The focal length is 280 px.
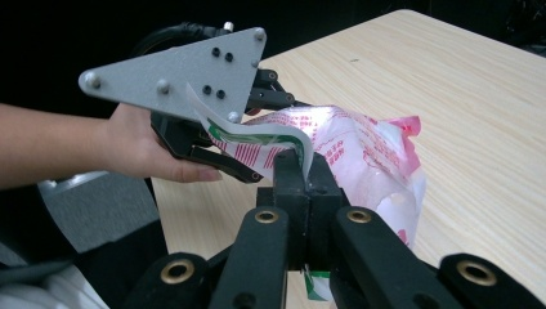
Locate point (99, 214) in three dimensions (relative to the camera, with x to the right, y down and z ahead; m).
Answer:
(-0.698, 0.240, 1.126)

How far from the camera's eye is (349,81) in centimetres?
44.7

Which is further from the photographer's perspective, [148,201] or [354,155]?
[148,201]

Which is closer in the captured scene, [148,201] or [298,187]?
[298,187]

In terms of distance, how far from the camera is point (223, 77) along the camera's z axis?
5.64 inches

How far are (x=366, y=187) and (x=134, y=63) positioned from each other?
12.7 centimetres

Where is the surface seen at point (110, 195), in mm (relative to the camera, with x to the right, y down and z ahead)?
(-691, 170, 1188)

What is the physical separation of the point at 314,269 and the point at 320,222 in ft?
0.051

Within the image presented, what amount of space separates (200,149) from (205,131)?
13mm

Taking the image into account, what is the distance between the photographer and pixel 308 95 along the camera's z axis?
438mm

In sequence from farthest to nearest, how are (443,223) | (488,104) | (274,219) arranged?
1. (488,104)
2. (443,223)
3. (274,219)

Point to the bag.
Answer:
[366, 160]

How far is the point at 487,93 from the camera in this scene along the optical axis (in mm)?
385

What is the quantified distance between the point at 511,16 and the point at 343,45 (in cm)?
138.0

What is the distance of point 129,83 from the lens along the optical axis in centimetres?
12.1

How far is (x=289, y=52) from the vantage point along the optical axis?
53.9cm

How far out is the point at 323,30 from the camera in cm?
138.9

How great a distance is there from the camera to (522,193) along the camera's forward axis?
28.1 centimetres
